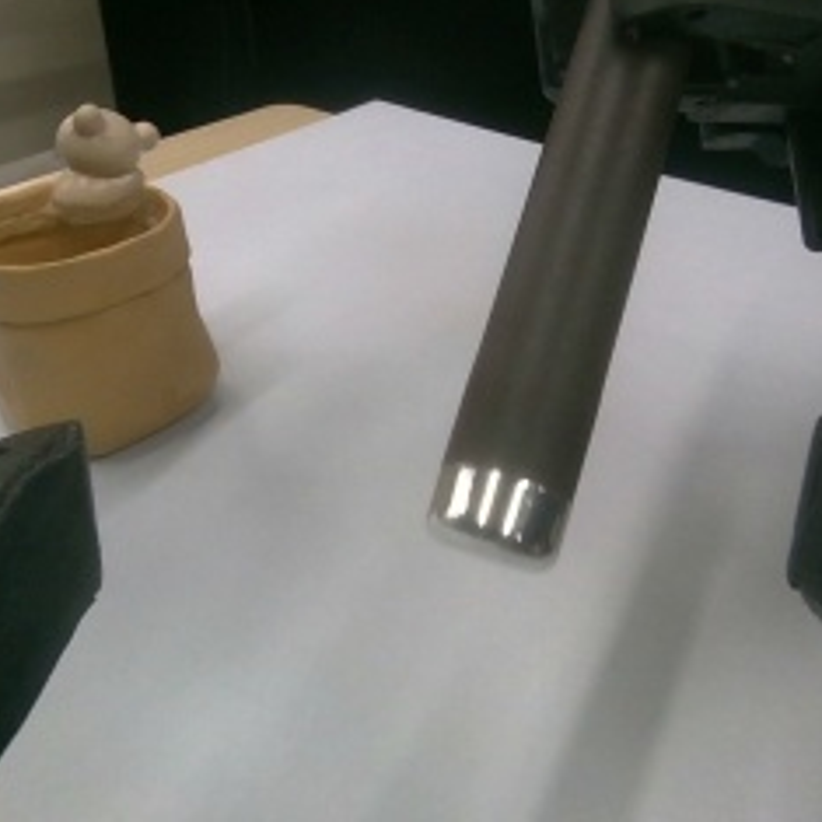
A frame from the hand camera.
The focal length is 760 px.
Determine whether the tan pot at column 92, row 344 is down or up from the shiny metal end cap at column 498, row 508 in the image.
up

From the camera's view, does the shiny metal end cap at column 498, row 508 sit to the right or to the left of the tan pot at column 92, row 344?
right

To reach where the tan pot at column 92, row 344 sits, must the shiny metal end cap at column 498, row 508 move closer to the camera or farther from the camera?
farther

